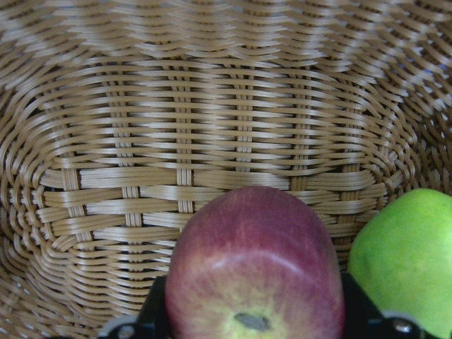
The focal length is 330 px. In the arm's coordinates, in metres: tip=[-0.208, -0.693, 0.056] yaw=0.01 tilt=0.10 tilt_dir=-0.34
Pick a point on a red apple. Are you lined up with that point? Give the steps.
Red apple: at (253, 273)
Spot straight below the gripper: (251, 287)
Error right in the picture ≈ -0.005 m
Error up in the picture ≈ 0.026 m
Picture right, in the arm's axes = (cos(yaw), sin(yaw)) = (cos(0.01), sin(0.01)) = (1.000, 0.010)
Picture up, in the arm's axes = (-sin(yaw), cos(yaw)) = (-0.010, 1.000)
Move = error right × picture right + error up × picture up = -0.005 × (1.000, 0.010) + 0.026 × (-0.010, 1.000) = (-0.005, 0.026) m
Goal = tip + move = (-0.208, -0.693) + (-0.005, 0.026) = (-0.213, -0.667) m
Length of the move = √((-0.005)² + 0.026²) = 0.026 m
Lined up (within 0.02 m)? 0.026 ≥ 0.02, so no
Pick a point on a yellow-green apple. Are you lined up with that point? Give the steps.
Yellow-green apple: at (400, 253)
Spot straight below the gripper: (251, 287)
Error right in the picture ≈ 0.064 m
Error up in the picture ≈ 0.020 m
Picture right, in the arm's axes = (cos(yaw), sin(yaw)) = (cos(0.01), sin(0.01)) = (1.000, 0.010)
Picture up, in the arm's axes = (-sin(yaw), cos(yaw)) = (-0.010, 1.000)
Move = error right × picture right + error up × picture up = 0.064 × (1.000, 0.010) + 0.020 × (-0.010, 1.000) = (0.064, 0.021) m
Goal = tip + move = (-0.208, -0.693) + (0.064, 0.021) = (-0.144, -0.672) m
Length of the move = √(0.064² + 0.021²) = 0.067 m
Lined up (within 0.02 m)? 0.067 ≥ 0.02, so no
